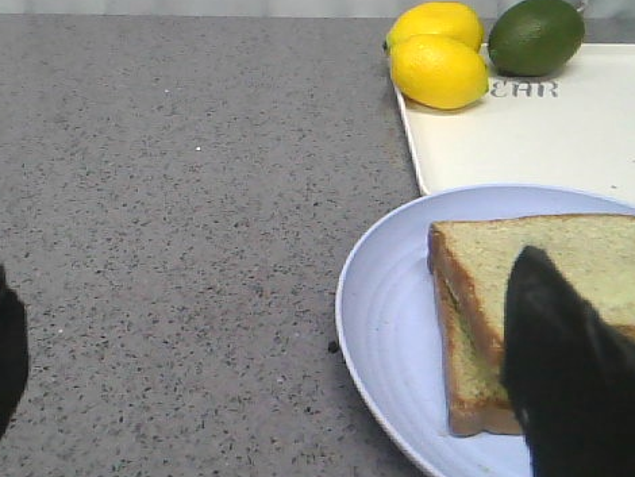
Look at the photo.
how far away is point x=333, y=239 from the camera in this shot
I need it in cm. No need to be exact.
41 centimetres
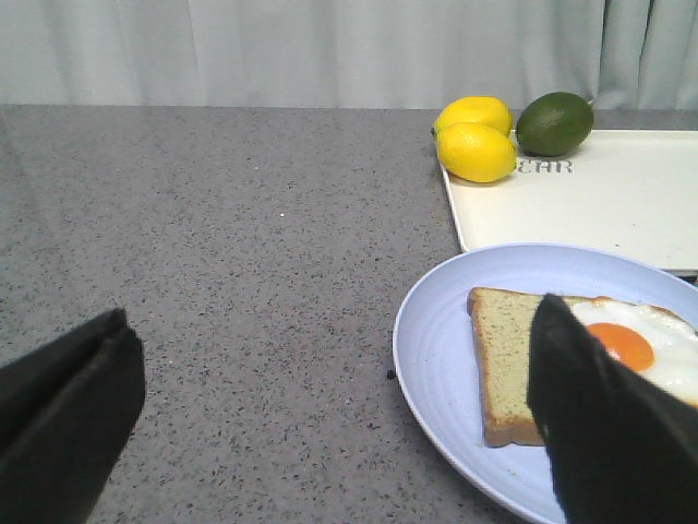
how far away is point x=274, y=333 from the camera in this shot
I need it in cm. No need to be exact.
37 centimetres
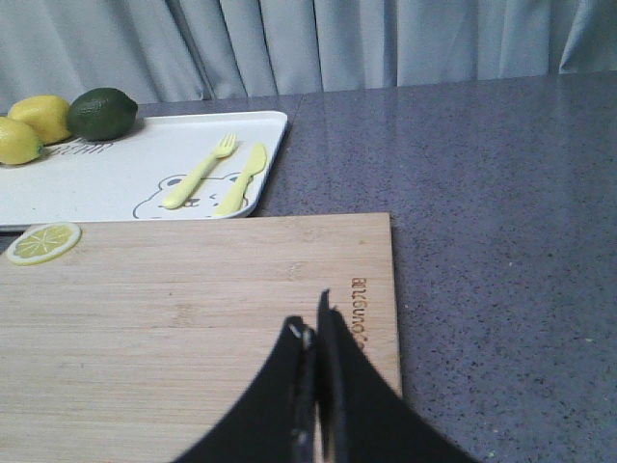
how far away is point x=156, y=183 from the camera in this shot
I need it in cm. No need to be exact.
52 centimetres
